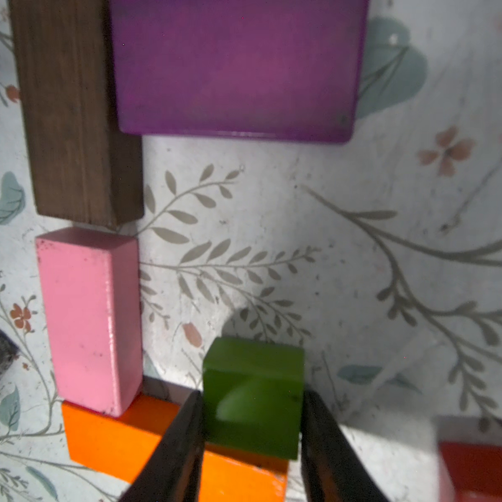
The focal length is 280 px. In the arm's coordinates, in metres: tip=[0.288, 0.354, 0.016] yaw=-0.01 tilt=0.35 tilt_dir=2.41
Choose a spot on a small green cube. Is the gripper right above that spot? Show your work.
Small green cube: at (253, 369)
Going straight down, the gripper lands at: (258, 406)
Offset right in the picture ≈ 0.001 m
Offset up in the picture ≈ 0.019 m
Picture right, in the arm's axes = (cos(yaw), sin(yaw)) = (cos(-0.01), sin(-0.01)) = (1.000, -0.010)
Picture up, in the arm's axes = (-sin(yaw), cos(yaw)) = (0.010, 1.000)
Move = offset right × picture right + offset up × picture up = 0.001 × (1.000, -0.010) + 0.019 × (0.010, 1.000) = (0.001, 0.019) m
New position = tip + move = (0.288, 0.354) + (0.001, 0.019) = (0.289, 0.373) m
Distance to move = √(0.001² + 0.019²) = 0.019 m
Lined up (within 0.02 m)? 0.019 < 0.02, so yes
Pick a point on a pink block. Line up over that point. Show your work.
Pink block: at (85, 317)
Going straight down, the gripper lands at: (258, 406)
Offset right in the picture ≈ -0.057 m
Offset up in the picture ≈ 0.027 m
Picture right, in the arm's axes = (cos(yaw), sin(yaw)) = (cos(-0.01), sin(-0.01)) = (1.000, -0.010)
Picture up, in the arm's axes = (-sin(yaw), cos(yaw)) = (0.010, 1.000)
Move = offset right × picture right + offset up × picture up = -0.057 × (1.000, -0.010) + 0.027 × (0.010, 1.000) = (-0.057, 0.028) m
New position = tip + move = (0.288, 0.354) + (-0.057, 0.028) = (0.231, 0.382) m
Distance to move = √((-0.057)² + 0.028²) = 0.064 m
Lined up already (within 0.02 m)? 0.064 ≥ 0.02, so no
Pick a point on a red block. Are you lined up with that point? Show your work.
Red block: at (498, 474)
Going straight down, the gripper lands at: (258, 406)
Offset right in the picture ≈ 0.069 m
Offset up in the picture ≈ -0.003 m
Picture right, in the arm's axes = (cos(yaw), sin(yaw)) = (cos(-0.01), sin(-0.01)) = (1.000, -0.010)
Picture up, in the arm's axes = (-sin(yaw), cos(yaw)) = (0.010, 1.000)
Move = offset right × picture right + offset up × picture up = 0.069 × (1.000, -0.010) + (-0.003) × (0.010, 1.000) = (0.069, -0.004) m
New position = tip + move = (0.288, 0.354) + (0.069, -0.004) = (0.357, 0.350) m
Distance to move = √(0.069² + (-0.004)²) = 0.069 m
Lined up (within 0.02 m)? 0.069 ≥ 0.02, so no
